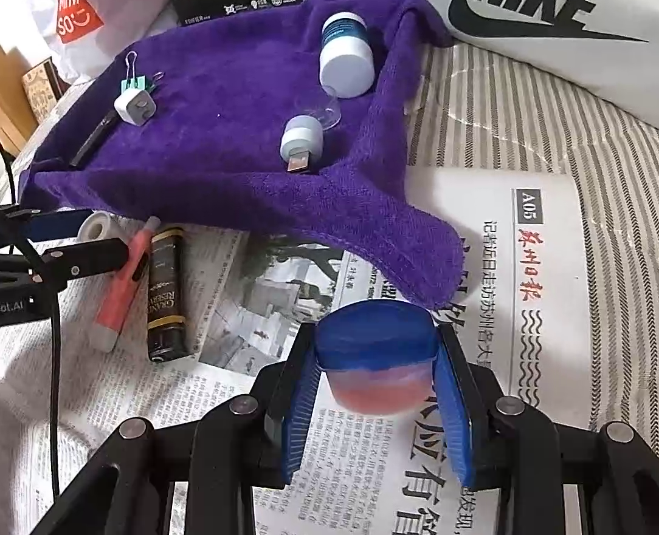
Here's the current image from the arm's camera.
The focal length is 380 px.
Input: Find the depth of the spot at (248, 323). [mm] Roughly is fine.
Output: 177 mm
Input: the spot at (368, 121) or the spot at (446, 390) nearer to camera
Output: the spot at (446, 390)
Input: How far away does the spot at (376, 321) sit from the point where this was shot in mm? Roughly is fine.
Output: 111 mm
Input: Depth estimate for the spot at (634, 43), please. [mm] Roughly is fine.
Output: 137 mm
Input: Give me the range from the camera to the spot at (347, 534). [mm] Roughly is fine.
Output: 113 mm
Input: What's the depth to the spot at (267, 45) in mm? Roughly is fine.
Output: 295 mm
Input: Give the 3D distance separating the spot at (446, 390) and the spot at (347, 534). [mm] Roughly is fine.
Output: 74 mm
